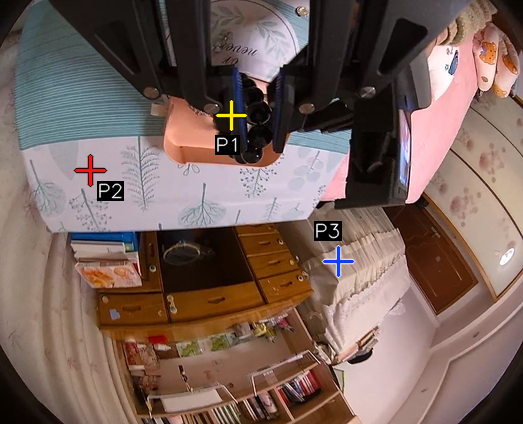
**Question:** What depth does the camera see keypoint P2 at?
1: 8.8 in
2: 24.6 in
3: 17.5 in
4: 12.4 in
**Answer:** 1

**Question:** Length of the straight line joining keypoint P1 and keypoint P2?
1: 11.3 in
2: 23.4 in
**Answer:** 1

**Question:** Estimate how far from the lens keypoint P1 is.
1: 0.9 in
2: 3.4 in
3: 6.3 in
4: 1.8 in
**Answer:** 2

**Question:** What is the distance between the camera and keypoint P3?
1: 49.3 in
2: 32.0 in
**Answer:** 1

